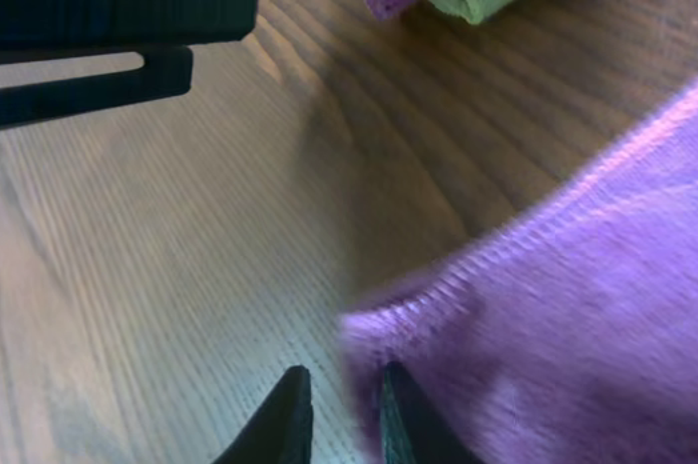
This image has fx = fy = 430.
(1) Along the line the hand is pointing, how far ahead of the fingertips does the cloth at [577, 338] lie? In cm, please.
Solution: 3.7 cm more.
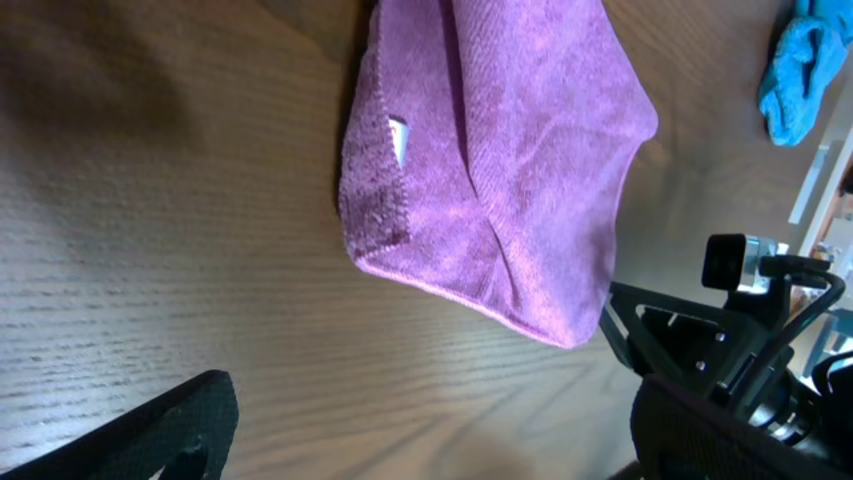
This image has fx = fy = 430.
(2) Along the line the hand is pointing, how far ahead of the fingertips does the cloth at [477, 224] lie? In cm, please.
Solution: 13.9 cm more.
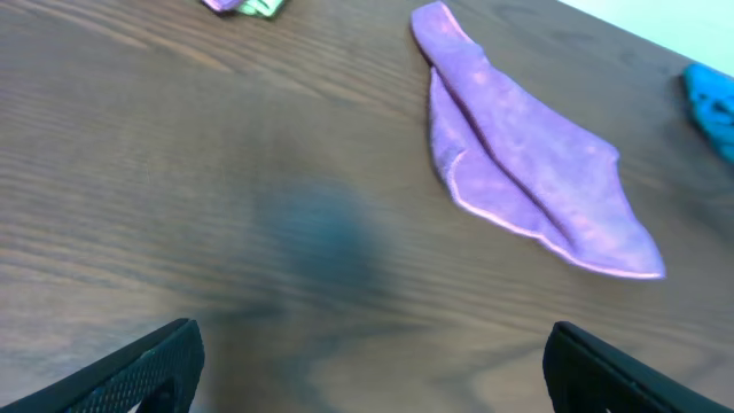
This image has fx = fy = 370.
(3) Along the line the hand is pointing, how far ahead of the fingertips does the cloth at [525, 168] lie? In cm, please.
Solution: 24.0 cm more.
